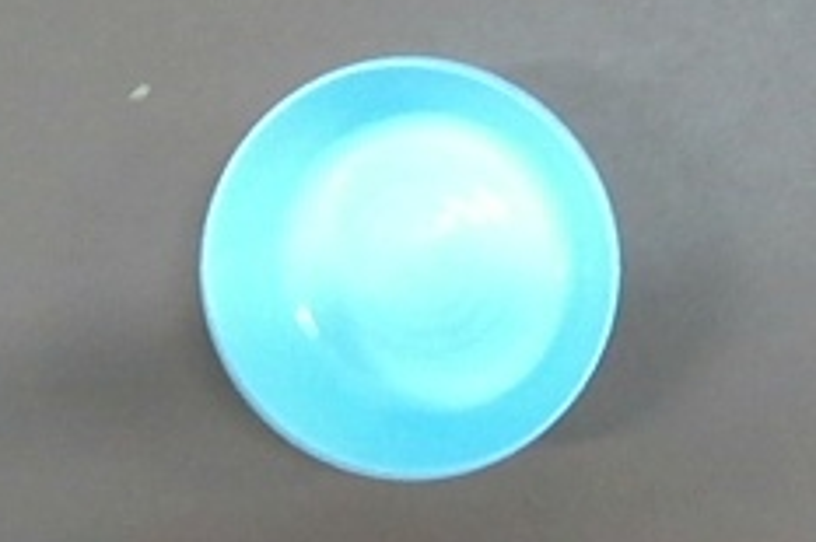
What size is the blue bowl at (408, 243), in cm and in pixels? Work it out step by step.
Physical size ≈ 12.5 cm
Edge pixels: (409, 57), (409, 477)
Size in pixels = 477 - 57 = 420 px
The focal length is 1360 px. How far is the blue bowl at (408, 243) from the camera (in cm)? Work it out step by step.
Depth = focal length * physical size / size in pixels = 1360 * 12.5 / 420 = 40.5 cm
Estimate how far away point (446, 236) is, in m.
0.427
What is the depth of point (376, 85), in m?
0.403
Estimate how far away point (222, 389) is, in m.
0.439
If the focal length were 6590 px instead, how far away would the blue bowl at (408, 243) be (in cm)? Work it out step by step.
Depth = focal length * physical size / size in pixels = 6590 * 12.5 / 420 = 196.1 cm
